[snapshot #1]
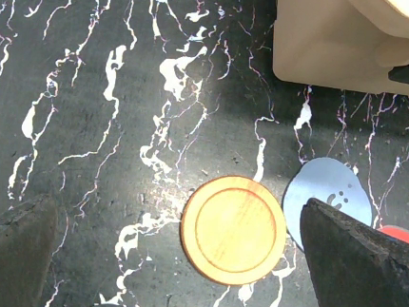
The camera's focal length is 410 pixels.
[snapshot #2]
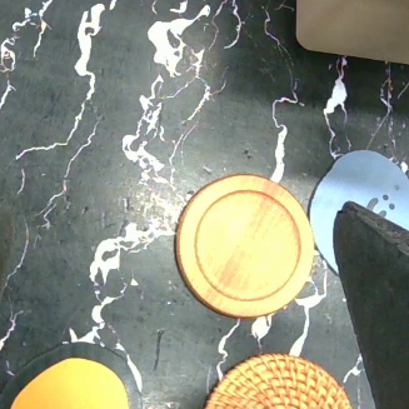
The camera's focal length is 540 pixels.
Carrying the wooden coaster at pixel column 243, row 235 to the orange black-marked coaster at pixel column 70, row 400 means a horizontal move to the left in the frame.
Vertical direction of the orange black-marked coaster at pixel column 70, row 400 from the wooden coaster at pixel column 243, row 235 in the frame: down
